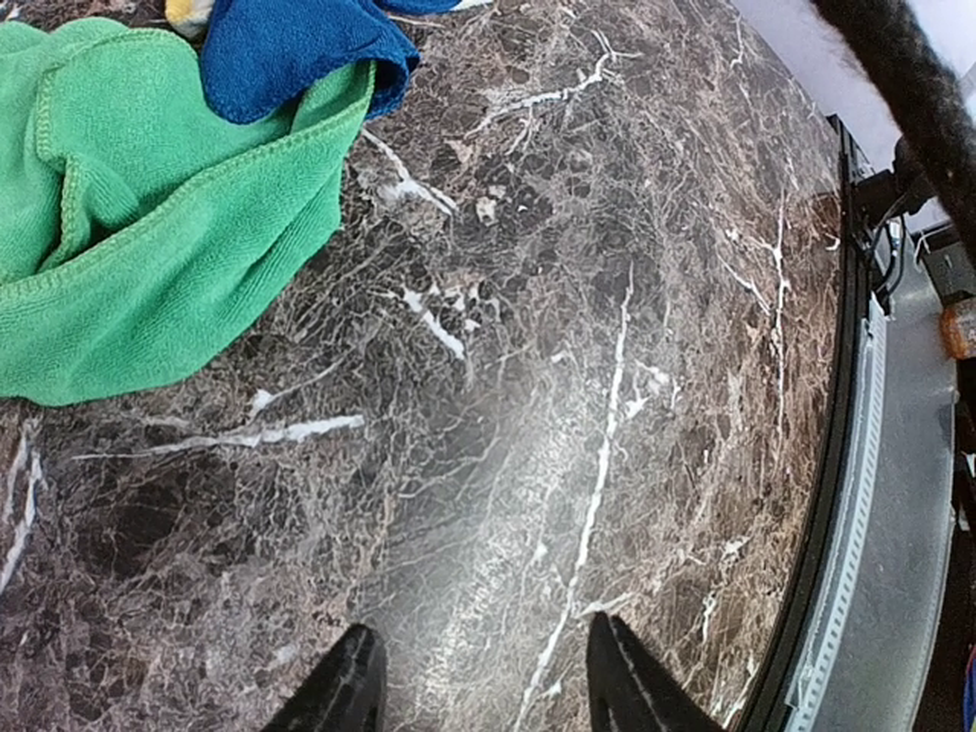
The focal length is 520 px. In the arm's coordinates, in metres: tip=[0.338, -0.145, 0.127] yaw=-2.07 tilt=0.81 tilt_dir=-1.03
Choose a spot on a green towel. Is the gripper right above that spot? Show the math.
Green towel: pixel (157, 220)
Where the gripper would land: (350, 574)
Error right in the image: about -0.081 m
Error up in the image: about 0.111 m
Image right, in the arm's axes = (cos(yaw), sin(yaw)) = (cos(-2.07), sin(-2.07)) = (-0.479, -0.878)
Image up, in the arm's axes = (-sin(yaw), cos(yaw)) = (0.878, -0.479)
Move = error right * image right + error up * image up = -0.081 * (-0.479, -0.878) + 0.111 * (0.878, -0.479) = (0.136, 0.018) m
Goal = tip + move = (0.338, -0.145) + (0.136, 0.018) = (0.474, -0.127) m
Length of the move = sqrt(0.136^2 + 0.018^2) = 0.137 m
Lined up (within 0.02 m)? 0.137 >= 0.02, so no
